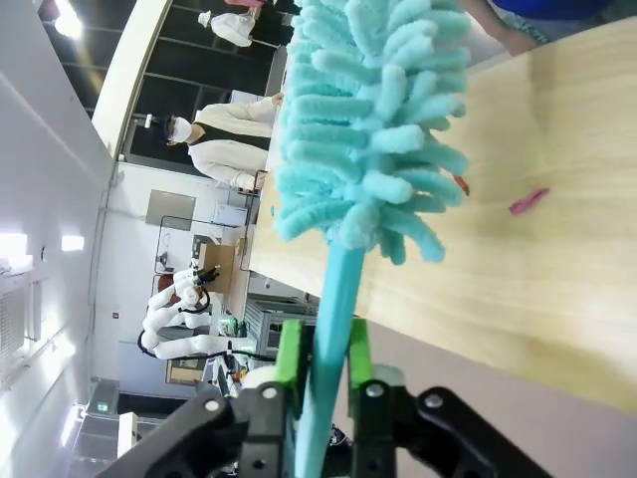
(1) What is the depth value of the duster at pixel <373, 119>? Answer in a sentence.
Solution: The camera is separated from the duster at pixel <373, 119> by 4.4 in.
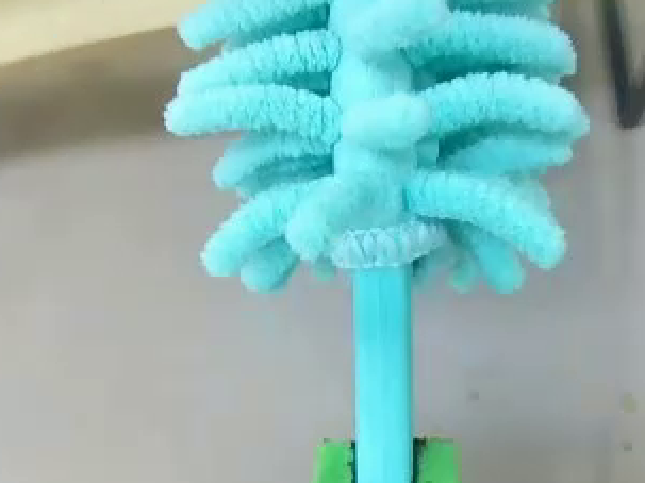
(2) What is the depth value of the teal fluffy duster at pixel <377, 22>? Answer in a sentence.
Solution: The camera is separated from the teal fluffy duster at pixel <377, 22> by 4.3 in.
